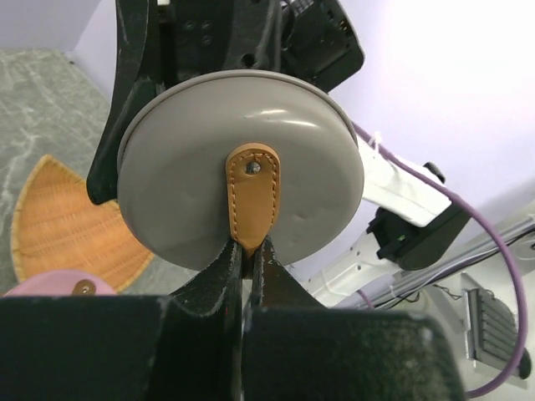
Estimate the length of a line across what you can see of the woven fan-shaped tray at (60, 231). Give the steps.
Actual size ≈ 18.6 cm
Opposite edges: (17, 204), (128, 285)
Size in the image = √((128 - 17)² + (285 - 204)²) = 137 px
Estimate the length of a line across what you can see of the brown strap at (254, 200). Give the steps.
Actual size ≈ 1.9 cm
Opposite edges: (228, 200), (278, 200)
Size in the image = 278 - 228 = 50 px
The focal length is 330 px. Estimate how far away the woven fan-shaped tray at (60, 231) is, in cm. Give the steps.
Depth = focal length × actual size / size in the image = 330 × 18.6 / 137 = 44.8 cm
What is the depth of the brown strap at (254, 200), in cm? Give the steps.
Depth = focal length × actual size / size in the image = 330 × 1.9 / 50 = 12.5 cm
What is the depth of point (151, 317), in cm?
3.3
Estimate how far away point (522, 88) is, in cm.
64.3
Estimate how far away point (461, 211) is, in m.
0.387
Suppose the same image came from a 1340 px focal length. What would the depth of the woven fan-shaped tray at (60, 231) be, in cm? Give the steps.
Depth = focal length × actual size / size in the image = 1340 × 18.6 / 137 = 181.9 cm
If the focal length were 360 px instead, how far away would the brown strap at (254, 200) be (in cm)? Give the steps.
Depth = focal length × actual size / size in the image = 360 × 1.9 / 50 = 13.7 cm
